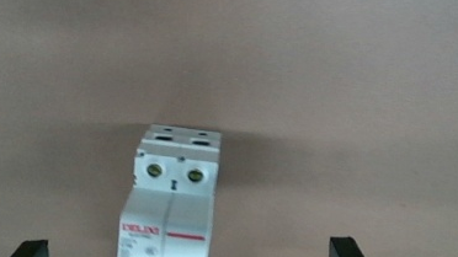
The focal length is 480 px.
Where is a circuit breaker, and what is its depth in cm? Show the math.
Position in the image: (169, 224)
Edge pixels: (119, 221), (211, 231)
Size in pixels = √((211 − 119)² + (231 − 221)²) = 93 px
Physical size ≈ 3.7 cm
Distance = focal length × physical size / size in pixels = 480 × 3.7 / 93 = 19.1 cm
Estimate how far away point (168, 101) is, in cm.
24.4
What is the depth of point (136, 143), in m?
0.250
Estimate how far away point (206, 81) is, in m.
0.240
